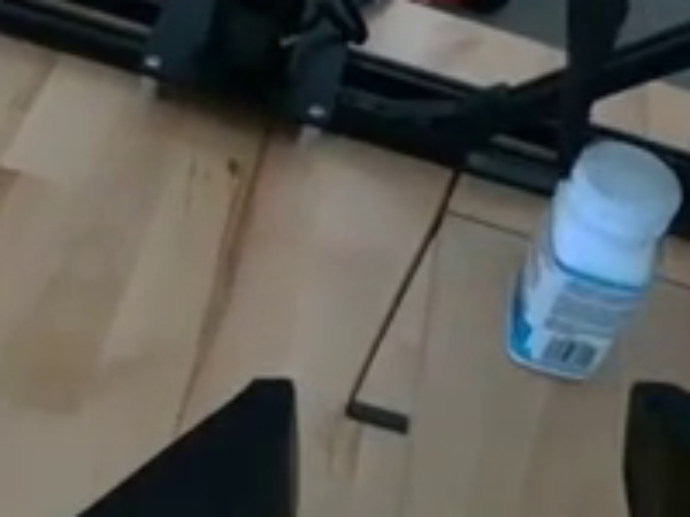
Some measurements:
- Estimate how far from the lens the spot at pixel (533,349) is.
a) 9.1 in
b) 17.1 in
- b
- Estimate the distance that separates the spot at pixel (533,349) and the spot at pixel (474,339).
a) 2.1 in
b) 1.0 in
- b
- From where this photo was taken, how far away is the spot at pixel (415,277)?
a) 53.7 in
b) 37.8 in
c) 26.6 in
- c
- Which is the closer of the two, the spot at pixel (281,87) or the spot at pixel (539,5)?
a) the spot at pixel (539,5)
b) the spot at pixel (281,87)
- b
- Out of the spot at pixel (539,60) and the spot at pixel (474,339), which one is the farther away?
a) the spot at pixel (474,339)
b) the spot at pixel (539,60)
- b
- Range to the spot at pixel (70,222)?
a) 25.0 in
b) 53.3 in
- a
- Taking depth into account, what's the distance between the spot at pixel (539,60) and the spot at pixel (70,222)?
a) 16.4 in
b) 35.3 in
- a
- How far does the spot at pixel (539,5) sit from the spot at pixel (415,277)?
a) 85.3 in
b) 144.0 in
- a
